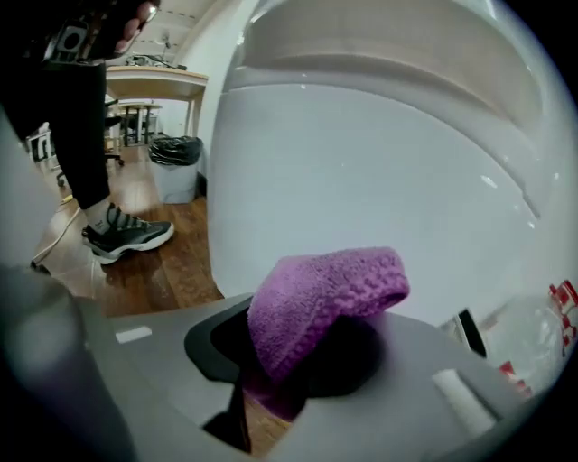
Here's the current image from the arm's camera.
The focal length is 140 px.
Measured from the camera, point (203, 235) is 45 centimeters away.
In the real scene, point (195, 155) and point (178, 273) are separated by 47 centimeters, point to point.
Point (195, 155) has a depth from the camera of 47 centimeters.
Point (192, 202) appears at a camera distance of 58 centimeters.
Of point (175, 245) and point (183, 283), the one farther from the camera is point (175, 245).
